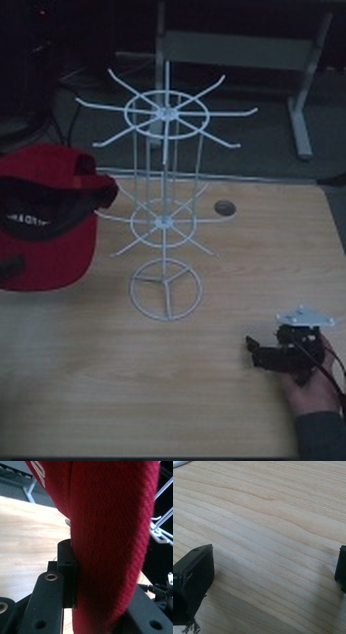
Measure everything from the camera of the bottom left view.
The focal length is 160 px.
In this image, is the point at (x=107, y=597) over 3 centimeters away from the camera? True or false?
true
